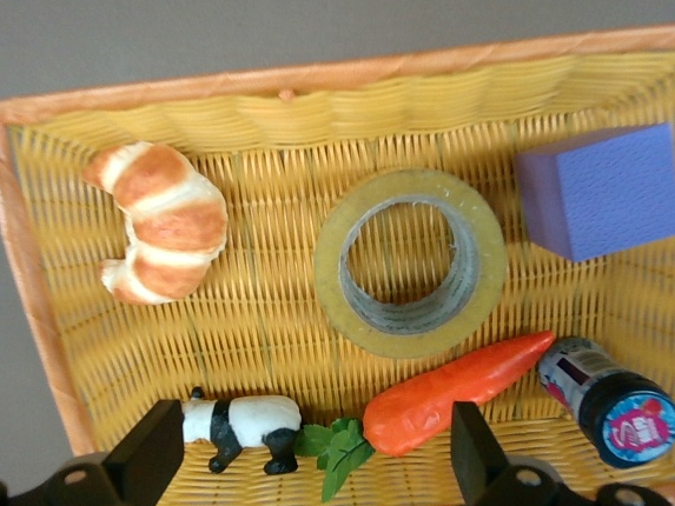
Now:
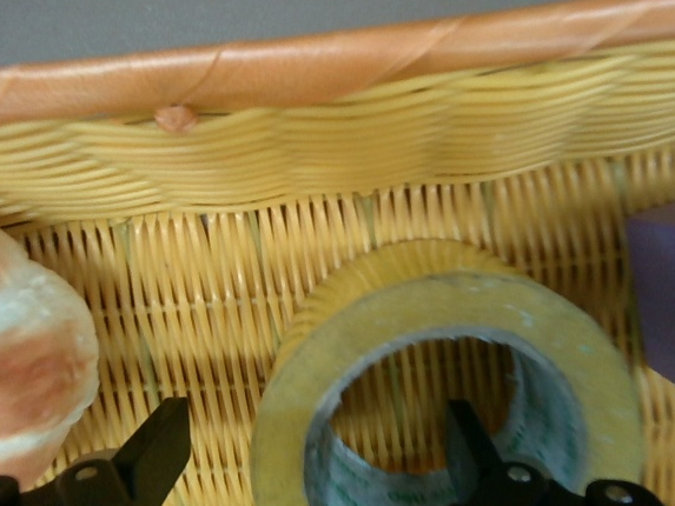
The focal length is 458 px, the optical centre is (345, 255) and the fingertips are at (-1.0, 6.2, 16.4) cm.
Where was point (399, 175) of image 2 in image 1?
[390, 128]
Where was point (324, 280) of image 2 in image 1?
[348, 187]
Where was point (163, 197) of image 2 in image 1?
[261, 139]
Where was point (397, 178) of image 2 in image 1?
[388, 130]
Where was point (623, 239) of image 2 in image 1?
[514, 166]
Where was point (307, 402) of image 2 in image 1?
[342, 232]
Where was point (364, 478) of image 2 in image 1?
[368, 301]
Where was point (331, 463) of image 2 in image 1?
[351, 284]
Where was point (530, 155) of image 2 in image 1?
[460, 118]
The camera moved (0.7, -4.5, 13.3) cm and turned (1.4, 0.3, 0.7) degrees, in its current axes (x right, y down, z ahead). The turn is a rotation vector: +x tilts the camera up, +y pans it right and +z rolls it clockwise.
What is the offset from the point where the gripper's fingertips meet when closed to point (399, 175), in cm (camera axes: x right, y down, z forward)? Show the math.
Same point in image 1: (390, 128)
Lens distortion: small
Without the rotation = (390, 128) rotated by (-1.4, -0.3, -0.7) degrees = (386, 140)
Shift in y = 140 - 175 = -35 px
Pixels from centre = 140 - 255 = -115 px
Depth = (focal length * move down - pixels from centre * move ahead) / shift = (458 * (-4.5) - (-115) * 13.3) / (-35) = (-2061 - (-1529.5)) / (-35) = -531.5 / (-35) = 15.2 cm
Right of the camera = (x - centre x) * depth / focal length = (399 - 345) * 15.2 / 458 = 1.8 cm
Down from the camera = (y - centre y) * depth / focal length = (175 - 255) * 15.2 / 458 = -2.7 cm
Offset = (right, down, depth) - fingertips = (1.8, -2.7, 15.2) - (-1.0, 6.2, 16.4) = (2.8, -8.9, -1.2) cm
Between the fingers? no
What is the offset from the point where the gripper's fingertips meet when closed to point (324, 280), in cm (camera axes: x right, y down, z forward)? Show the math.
Same point in image 1: (348, 187)
Lens distortion: small
Without the rotation = (348, 187) rotated by (-1.4, -0.3, -0.7) degrees = (345, 198)
Shift in y = 198 - 280 = -82 px
Pixels from centre = 198 - 255 = -57 px
Depth = (focal length * move down - pixels from centre * move ahead) / shift = (458 * (-4.5) - (-57) * 13.3) / (-82) = (-2061 - (-758.1)) / (-82) = -1302.9 / (-82) = 15.9 cm
Right of the camera = (x - centre x) * depth / focal length = (324 - 345) * 15.9 / 458 = -0.7 cm
Down from the camera = (y - centre y) * depth / focal length = (280 - 255) * 15.9 / 458 = 0.9 cm
Offset = (right, down, depth) - fingertips = (-0.7, 0.9, 15.9) - (-1.0, 6.2, 16.4) = (0.3, -5.3, -0.5) cm
Between the fingers? no
